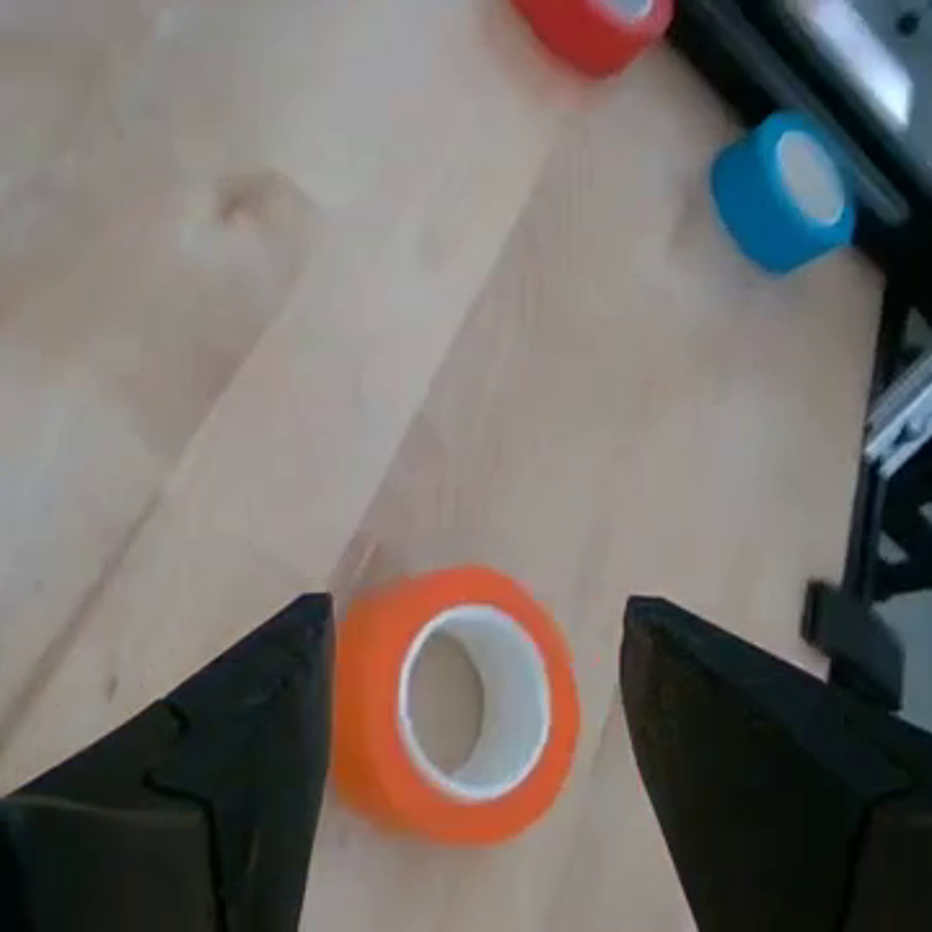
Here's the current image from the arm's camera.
Prompt: What lateral offset separates the orange tape roll at [477, 803] from the gripper's fingertips?
Response: right 0.8 centimetres

Prompt: camera to the orange tape roll at [477, 803] distance pls
Response: 18.3 centimetres

